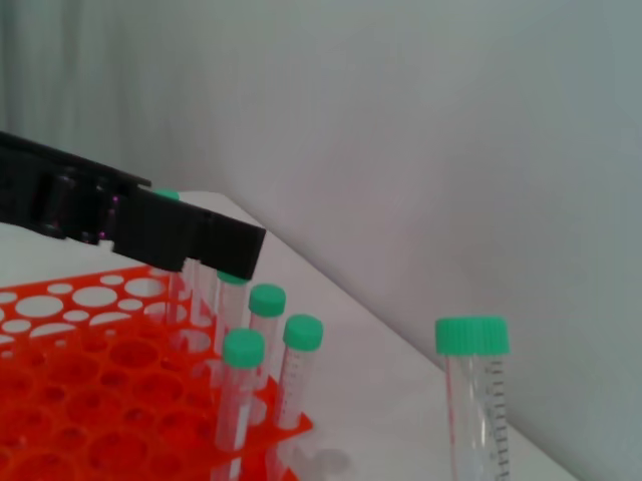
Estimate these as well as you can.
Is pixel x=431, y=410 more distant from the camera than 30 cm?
yes
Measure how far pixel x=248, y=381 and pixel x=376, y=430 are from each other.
18.5 cm
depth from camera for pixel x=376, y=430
45.6 cm
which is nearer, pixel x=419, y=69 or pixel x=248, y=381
pixel x=248, y=381
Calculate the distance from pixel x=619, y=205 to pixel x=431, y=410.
21.0 cm
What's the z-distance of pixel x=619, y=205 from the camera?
41.2 cm
